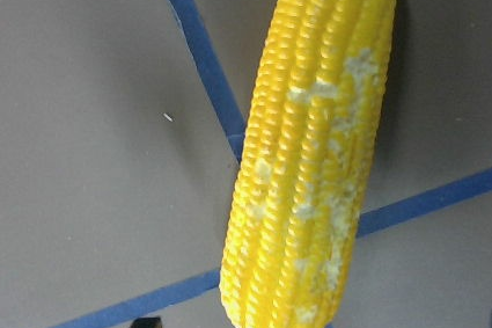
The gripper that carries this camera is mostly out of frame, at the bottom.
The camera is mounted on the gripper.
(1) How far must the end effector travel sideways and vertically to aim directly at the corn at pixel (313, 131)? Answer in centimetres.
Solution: 0.2 cm to the left and 5.5 cm up
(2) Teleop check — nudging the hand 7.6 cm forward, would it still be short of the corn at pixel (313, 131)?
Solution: nope
